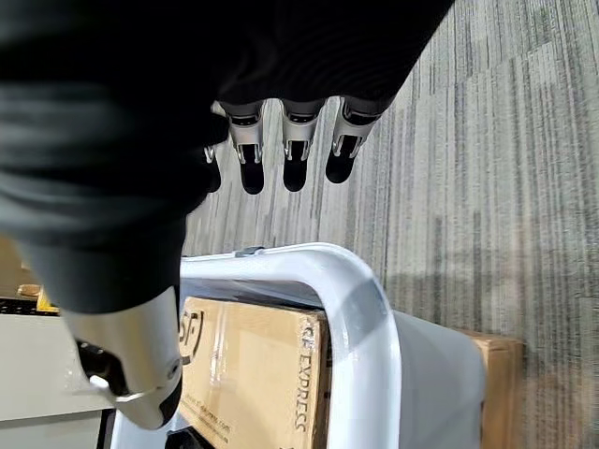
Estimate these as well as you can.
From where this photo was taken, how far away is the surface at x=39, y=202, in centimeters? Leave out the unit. 5.7
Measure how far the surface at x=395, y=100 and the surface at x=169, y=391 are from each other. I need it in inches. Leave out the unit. 28.6
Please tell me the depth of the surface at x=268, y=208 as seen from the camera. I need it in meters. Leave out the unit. 0.975
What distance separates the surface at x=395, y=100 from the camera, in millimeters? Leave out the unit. 663
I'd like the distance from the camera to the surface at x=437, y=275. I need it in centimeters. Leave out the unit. 53.1
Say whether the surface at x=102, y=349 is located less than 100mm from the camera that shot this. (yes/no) yes
